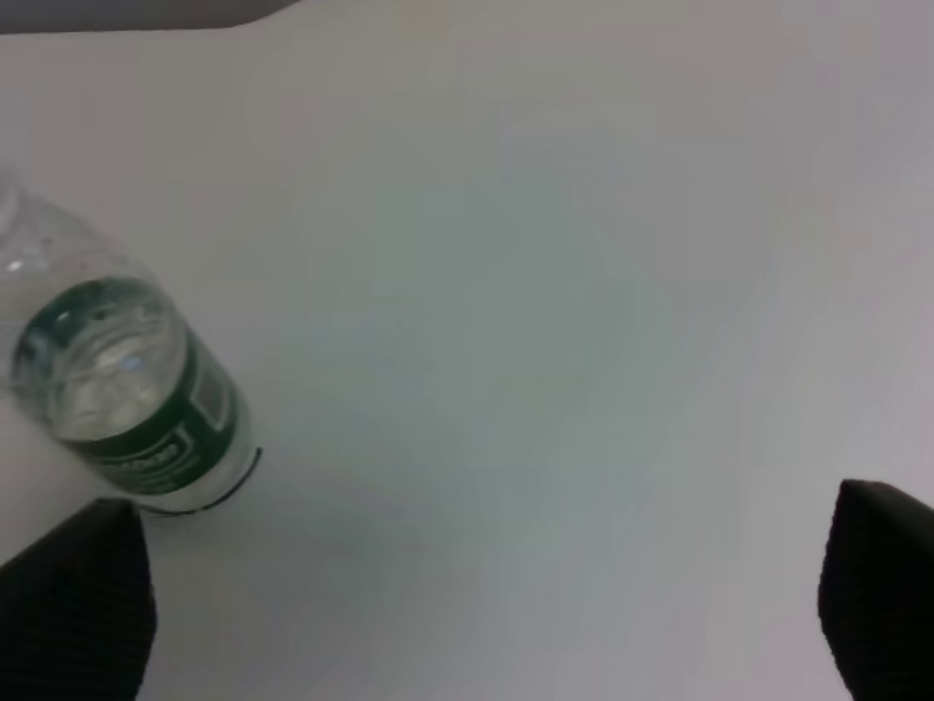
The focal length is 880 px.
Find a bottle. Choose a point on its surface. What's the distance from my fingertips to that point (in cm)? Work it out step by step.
Where the fingertips would meet: at (497, 581), depth ~ 12.0 cm
Bottle: at (124, 381), depth ~ 26.3 cm
Forward = object depth - fingertip depth = 26.3 - 12.0 = 14.3 cm
Right of the fingertips ~ -10.5 cm
Down from the fingertips ~ -2.3 cm
Total distance = sqrt(forward**2 + right**2 + down**2) = sqrt(14.3**2 + (-10.5)**2 + (-2.3)**2) = 17.9 cm
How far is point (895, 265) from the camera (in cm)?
37.9
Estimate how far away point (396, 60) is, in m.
0.462
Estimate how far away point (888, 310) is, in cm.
36.7
